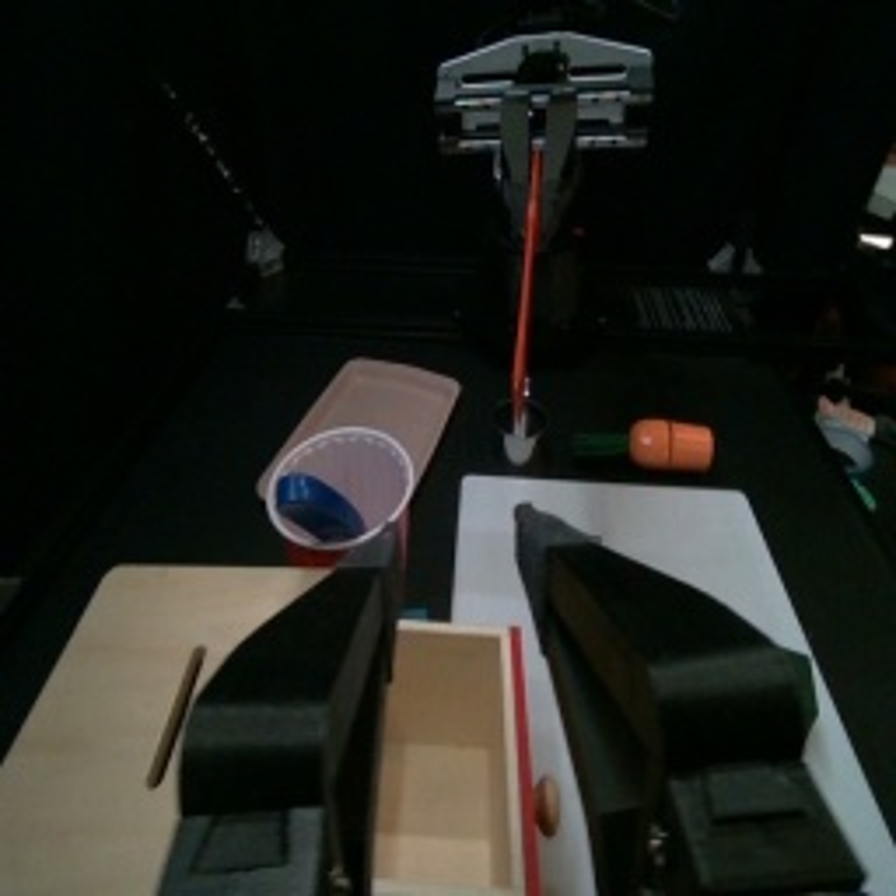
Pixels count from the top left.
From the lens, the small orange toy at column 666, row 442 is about 532 millimeters away.
